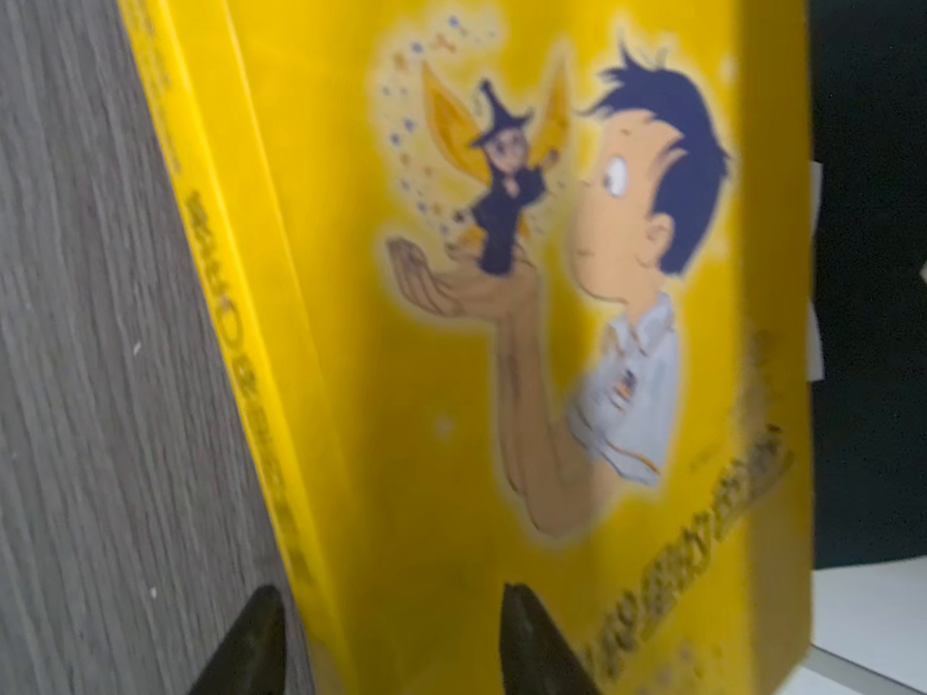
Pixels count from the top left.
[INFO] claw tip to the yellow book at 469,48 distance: 9.0 cm
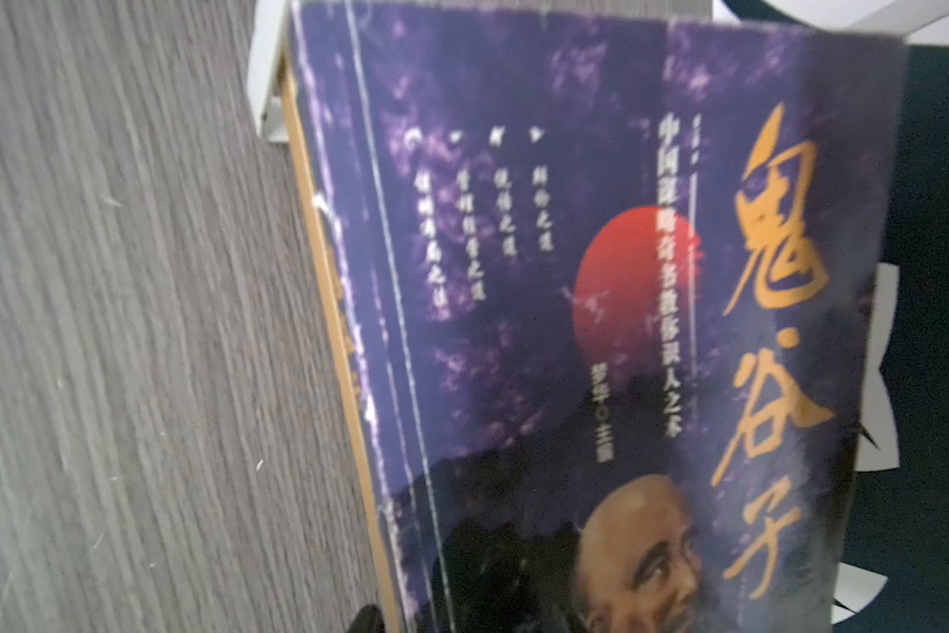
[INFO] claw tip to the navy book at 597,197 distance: 8.7 cm
